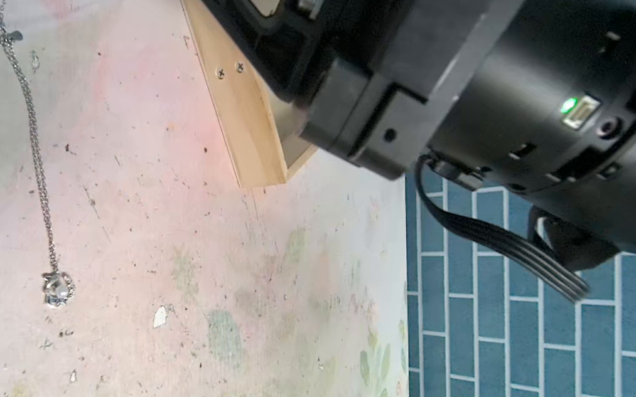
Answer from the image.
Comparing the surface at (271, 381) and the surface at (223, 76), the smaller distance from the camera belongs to the surface at (223, 76).
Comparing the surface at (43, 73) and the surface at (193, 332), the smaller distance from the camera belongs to the surface at (43, 73).
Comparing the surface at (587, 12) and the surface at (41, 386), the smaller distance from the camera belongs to the surface at (587, 12).
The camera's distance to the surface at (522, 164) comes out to 139 millimeters.
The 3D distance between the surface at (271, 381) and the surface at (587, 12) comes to 288 millimeters.
